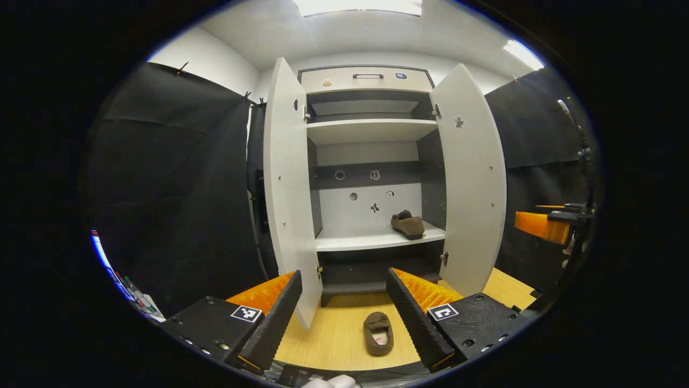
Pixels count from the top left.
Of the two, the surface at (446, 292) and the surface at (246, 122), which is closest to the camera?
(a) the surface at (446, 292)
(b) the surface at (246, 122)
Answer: a
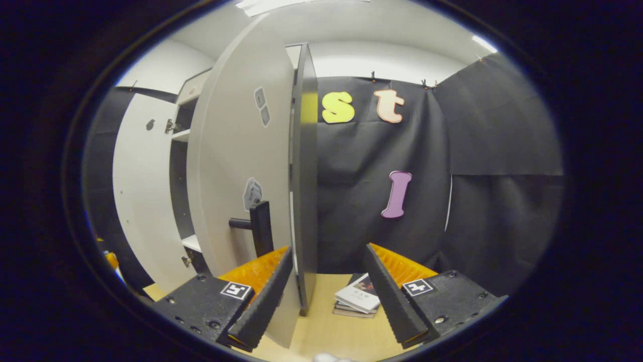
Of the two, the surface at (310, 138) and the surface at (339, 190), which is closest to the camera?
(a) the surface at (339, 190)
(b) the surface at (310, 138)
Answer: b
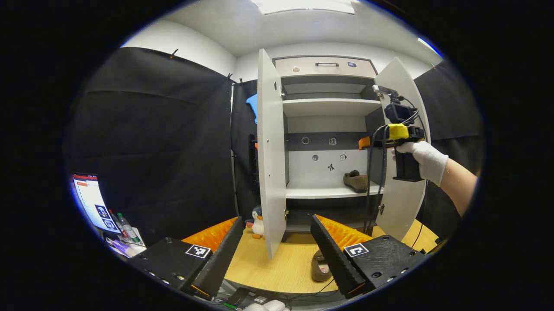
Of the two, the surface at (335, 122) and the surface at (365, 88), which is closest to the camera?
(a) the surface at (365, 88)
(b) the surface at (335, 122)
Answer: a
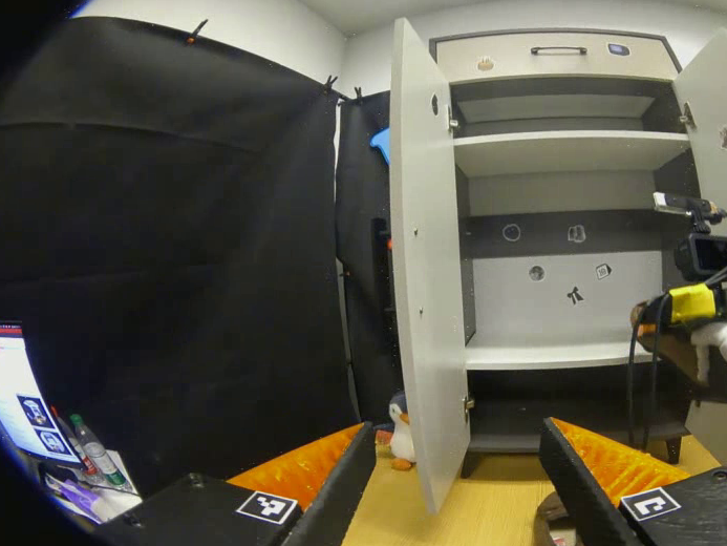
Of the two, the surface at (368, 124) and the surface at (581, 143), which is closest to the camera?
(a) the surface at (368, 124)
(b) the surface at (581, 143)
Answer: b
